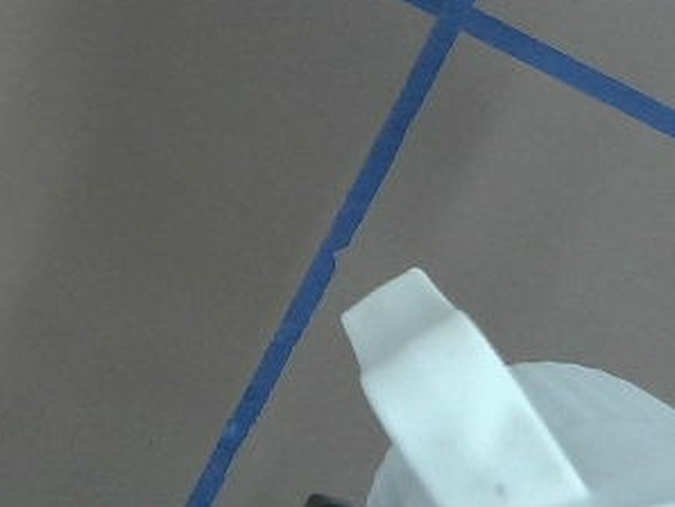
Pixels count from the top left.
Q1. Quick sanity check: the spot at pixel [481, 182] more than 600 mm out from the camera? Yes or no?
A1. no

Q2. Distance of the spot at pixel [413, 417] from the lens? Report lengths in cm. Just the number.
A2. 15.3

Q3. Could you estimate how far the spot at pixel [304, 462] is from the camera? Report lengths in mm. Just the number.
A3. 426

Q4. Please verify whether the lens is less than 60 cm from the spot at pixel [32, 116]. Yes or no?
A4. yes

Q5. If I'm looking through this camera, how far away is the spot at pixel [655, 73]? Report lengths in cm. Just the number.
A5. 39.9

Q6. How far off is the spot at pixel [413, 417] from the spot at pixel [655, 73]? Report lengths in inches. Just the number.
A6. 11.3

